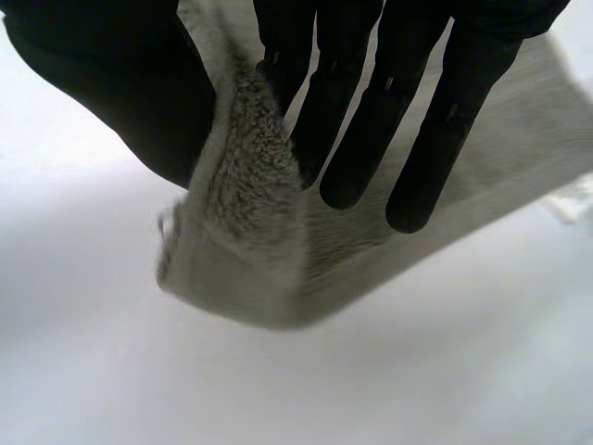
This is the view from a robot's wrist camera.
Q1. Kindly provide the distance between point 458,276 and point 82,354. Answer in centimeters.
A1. 25.1 cm

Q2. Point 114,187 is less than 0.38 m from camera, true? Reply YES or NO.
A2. YES

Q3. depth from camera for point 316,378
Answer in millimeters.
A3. 233 mm

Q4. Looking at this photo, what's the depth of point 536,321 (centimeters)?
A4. 25.1 cm

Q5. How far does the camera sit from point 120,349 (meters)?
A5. 0.228 m

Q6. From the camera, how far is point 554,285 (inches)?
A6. 10.1 in

